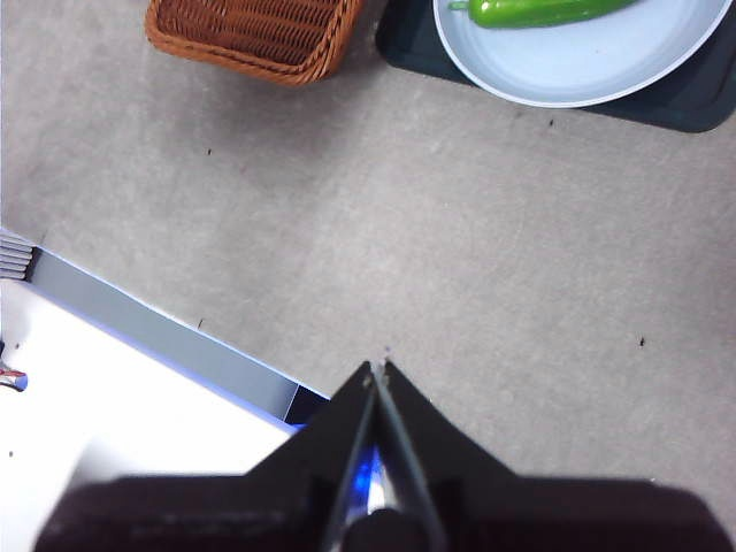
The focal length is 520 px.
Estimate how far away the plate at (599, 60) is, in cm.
33.3
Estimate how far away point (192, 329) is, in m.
0.462
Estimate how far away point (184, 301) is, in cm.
46.9
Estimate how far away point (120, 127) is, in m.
0.527
